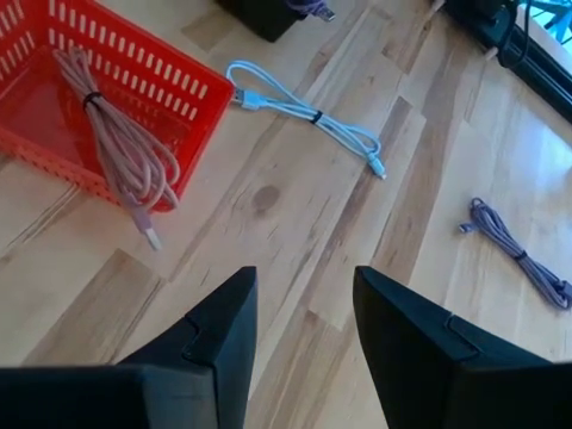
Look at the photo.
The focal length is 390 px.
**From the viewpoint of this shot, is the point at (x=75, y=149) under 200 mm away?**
no

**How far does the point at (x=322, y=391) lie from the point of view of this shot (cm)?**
approx. 28.6 cm

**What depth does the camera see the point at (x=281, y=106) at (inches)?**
approx. 14.0 in

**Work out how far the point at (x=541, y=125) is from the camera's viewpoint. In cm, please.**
approx. 56.5 cm

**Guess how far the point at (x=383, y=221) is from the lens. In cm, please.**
approx. 37.1 cm

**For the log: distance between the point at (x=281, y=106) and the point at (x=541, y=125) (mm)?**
approx. 427 mm

